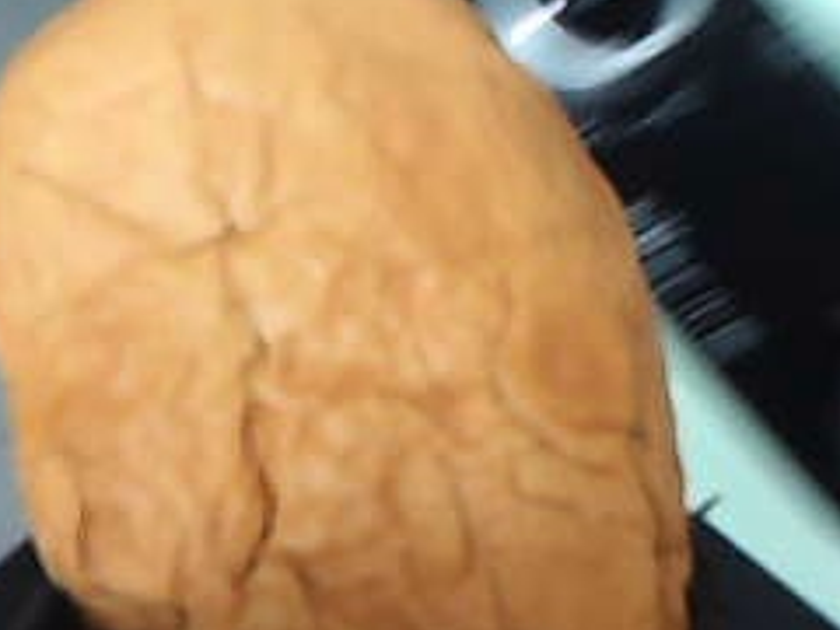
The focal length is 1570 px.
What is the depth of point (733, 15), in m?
0.261
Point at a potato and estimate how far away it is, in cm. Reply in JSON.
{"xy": [344, 449], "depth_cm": 10.4}
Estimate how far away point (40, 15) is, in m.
0.331
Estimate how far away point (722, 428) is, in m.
0.249
